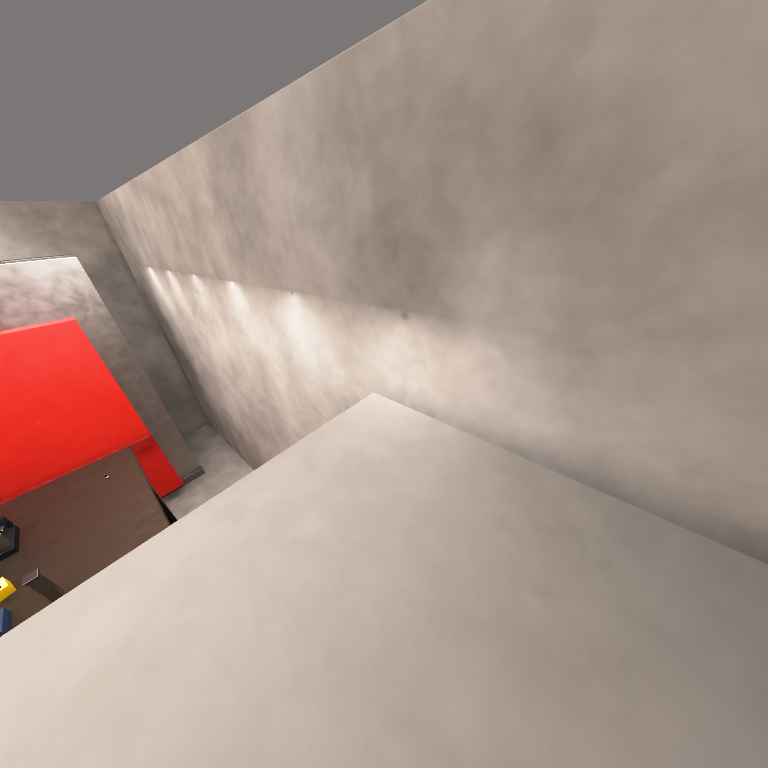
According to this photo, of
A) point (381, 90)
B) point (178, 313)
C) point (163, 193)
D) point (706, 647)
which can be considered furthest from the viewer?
point (178, 313)

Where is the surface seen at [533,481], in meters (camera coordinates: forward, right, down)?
(0.391, 0.214, 0.140)

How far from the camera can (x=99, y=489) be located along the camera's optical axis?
1.25m

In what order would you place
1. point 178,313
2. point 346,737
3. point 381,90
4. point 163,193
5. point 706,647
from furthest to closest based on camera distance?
point 178,313
point 163,193
point 381,90
point 706,647
point 346,737

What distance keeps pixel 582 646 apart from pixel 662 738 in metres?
0.06

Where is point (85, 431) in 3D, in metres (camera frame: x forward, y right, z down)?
(1.609, -1.763, 0.280)

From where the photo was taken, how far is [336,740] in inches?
8.10

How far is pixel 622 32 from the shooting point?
243 mm

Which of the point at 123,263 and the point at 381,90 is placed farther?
the point at 123,263

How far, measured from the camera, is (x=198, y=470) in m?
2.30

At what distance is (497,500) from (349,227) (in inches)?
21.42

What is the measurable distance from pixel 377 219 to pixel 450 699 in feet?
2.02

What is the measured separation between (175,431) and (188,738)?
2.41 metres

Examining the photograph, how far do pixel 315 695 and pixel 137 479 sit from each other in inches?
60.71

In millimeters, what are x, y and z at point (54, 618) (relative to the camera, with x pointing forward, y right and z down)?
(282, -341, 243)

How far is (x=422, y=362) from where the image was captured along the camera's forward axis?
1.850ft

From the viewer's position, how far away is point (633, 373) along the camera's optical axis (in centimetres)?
34.2

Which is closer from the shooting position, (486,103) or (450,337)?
(486,103)

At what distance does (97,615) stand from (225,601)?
13.1 centimetres

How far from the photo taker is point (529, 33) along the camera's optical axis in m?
0.28

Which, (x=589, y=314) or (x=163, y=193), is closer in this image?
(x=589, y=314)

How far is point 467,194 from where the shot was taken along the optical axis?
1.241 feet

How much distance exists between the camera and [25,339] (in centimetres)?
134.3
